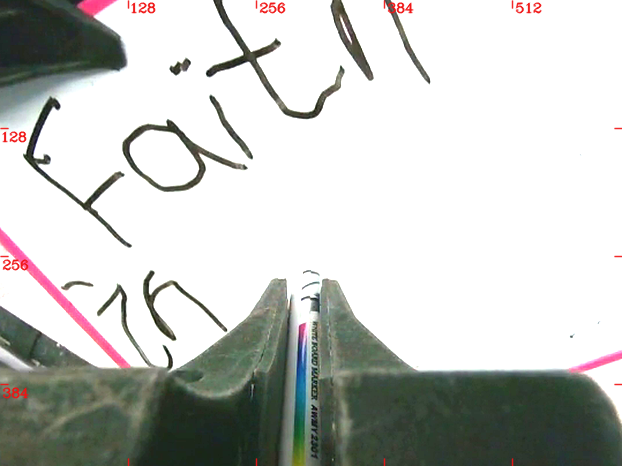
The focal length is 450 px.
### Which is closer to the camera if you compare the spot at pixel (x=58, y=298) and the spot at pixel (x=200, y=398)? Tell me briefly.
It's the spot at pixel (x=200, y=398).

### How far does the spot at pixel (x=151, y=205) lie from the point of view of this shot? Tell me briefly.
Estimated at 8.5in.

